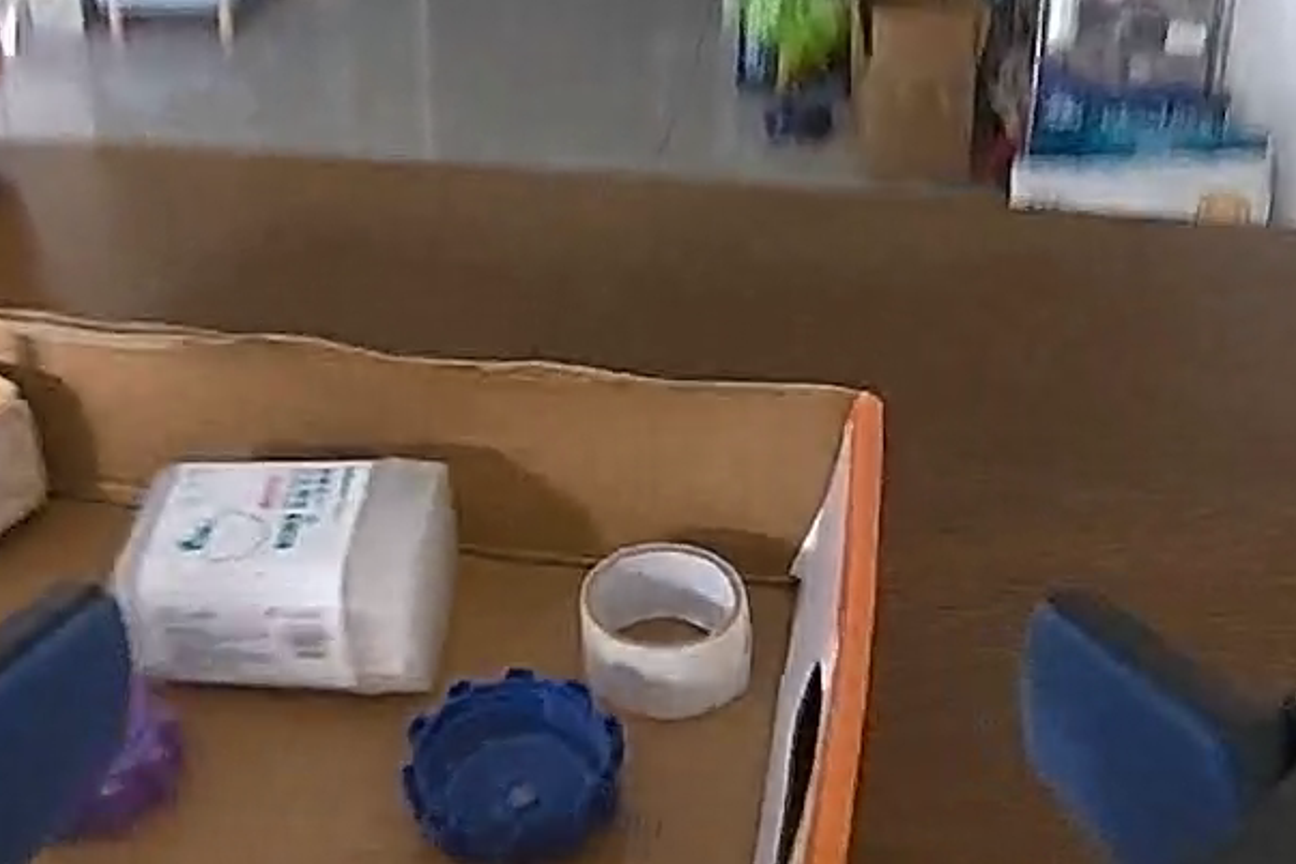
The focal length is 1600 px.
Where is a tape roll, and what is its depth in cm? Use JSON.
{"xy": [667, 628], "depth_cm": 42.5}
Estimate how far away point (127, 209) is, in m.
0.672
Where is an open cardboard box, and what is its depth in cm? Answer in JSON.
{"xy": [850, 553], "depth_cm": 36.0}
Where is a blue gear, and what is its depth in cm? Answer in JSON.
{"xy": [516, 772], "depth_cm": 36.4}
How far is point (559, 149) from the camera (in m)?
2.553
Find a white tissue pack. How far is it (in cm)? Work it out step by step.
Location: (291, 574)
Opposite edges: (122, 561), (453, 581)
Span in pixels = √((453 − 122)² + (581 − 561)²) = 332 px
Actual span ≈ 8.7 cm
Depth = focal length × actual span / span in pixels = 1600 × 8.7 / 332 = 41.9 cm
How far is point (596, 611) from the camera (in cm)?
41.3
